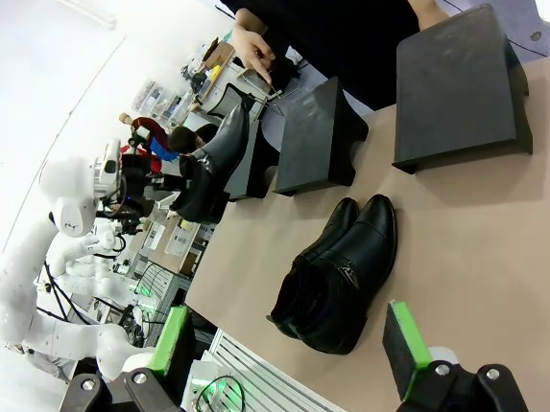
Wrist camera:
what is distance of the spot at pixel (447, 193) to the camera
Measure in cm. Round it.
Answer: about 49 cm
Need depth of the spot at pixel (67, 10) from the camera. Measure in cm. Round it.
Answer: about 422 cm
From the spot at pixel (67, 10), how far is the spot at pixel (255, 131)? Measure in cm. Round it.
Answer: about 540 cm
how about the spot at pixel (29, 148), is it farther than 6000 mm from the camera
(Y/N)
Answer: N
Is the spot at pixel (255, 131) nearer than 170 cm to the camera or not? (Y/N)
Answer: Y
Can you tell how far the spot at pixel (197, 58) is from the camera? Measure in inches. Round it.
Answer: about 202 in
